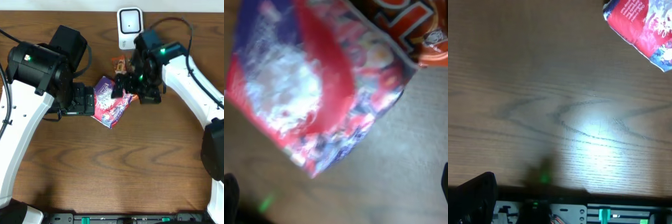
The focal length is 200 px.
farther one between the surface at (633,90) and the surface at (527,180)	the surface at (527,180)
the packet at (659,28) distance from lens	23.3 centimeters
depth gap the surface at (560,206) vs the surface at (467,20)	6.1 centimeters
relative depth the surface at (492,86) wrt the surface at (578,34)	5.2 centimeters
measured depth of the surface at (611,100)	33.3 centimeters
